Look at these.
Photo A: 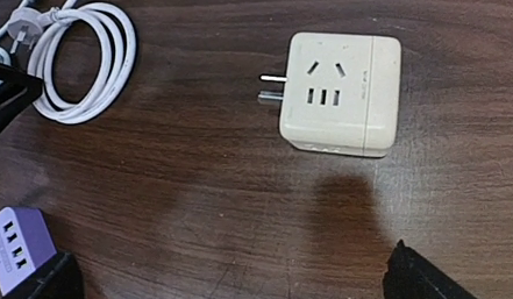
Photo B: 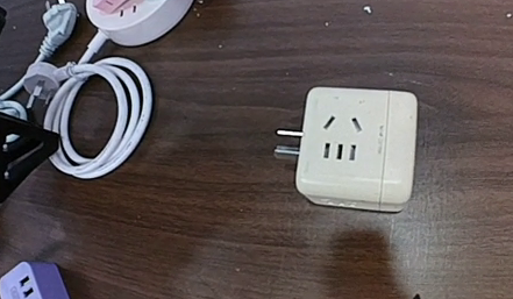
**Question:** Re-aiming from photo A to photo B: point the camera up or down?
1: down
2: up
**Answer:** 2

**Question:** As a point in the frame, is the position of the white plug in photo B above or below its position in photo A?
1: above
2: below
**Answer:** 2

